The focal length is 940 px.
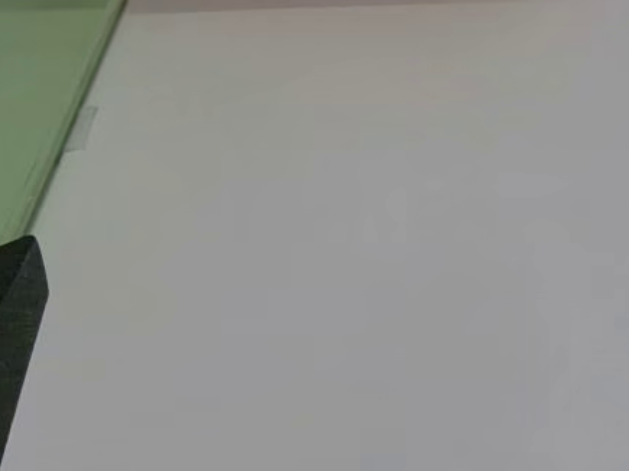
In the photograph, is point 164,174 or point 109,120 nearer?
point 164,174

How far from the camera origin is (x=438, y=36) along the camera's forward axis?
39.4cm

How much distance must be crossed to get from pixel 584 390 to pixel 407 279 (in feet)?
0.207

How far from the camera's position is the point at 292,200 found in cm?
31.0

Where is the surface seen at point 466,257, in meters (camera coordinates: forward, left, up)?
(0.284, -0.046, -0.007)

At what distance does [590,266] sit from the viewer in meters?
0.277

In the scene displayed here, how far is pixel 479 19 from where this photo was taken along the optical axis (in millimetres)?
404

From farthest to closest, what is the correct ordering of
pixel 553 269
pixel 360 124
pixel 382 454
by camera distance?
pixel 360 124
pixel 553 269
pixel 382 454

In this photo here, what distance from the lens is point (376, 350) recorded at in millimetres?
254

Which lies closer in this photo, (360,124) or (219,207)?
(219,207)

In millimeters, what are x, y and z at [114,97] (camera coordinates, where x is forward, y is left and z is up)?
(366, 77, 52)

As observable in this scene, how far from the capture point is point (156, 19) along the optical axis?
0.415 meters

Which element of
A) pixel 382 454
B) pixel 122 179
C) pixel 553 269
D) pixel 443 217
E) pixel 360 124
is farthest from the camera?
pixel 360 124

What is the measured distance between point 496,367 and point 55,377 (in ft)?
0.389

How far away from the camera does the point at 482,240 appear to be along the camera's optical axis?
289 mm

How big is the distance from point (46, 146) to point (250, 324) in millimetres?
116

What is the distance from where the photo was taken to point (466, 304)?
26.7 centimetres

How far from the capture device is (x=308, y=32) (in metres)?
0.401

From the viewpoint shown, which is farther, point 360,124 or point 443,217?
point 360,124

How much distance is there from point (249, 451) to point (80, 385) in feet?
0.172

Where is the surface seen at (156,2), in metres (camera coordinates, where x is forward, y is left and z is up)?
(0.428, 0.070, 0.104)

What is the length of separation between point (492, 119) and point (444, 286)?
94mm

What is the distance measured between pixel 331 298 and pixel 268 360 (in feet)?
0.099
